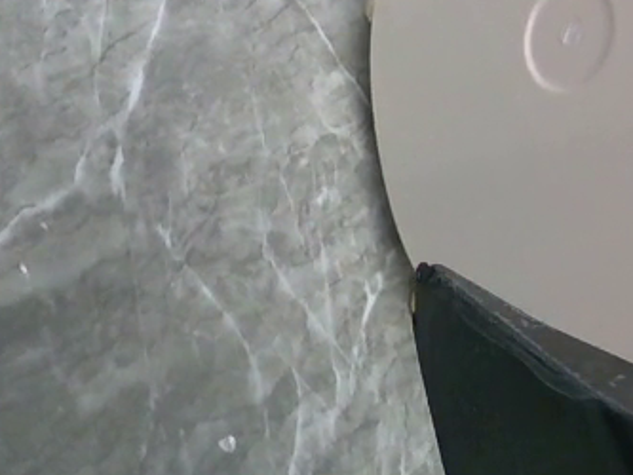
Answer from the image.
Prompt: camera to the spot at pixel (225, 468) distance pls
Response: approx. 30.2 cm

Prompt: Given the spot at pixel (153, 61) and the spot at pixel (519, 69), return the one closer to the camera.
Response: the spot at pixel (519, 69)

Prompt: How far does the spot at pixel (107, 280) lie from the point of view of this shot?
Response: approx. 29.3 cm

